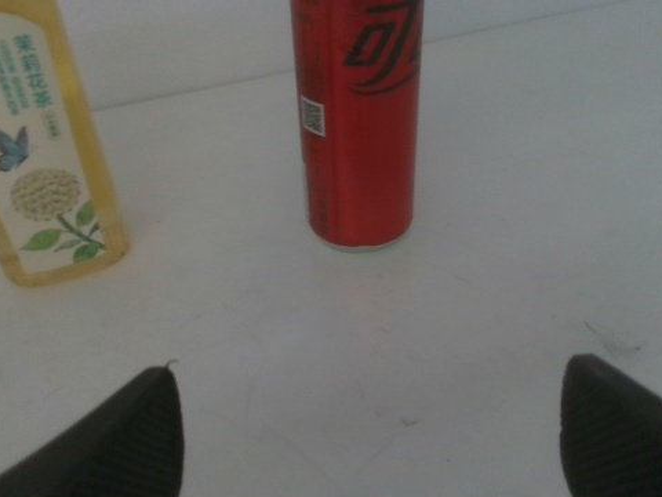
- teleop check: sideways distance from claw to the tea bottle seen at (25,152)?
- Left by 0.138 metres
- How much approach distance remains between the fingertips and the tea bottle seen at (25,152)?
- 0.159 metres
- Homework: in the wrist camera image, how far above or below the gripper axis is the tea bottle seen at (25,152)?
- Up by 0.016 metres
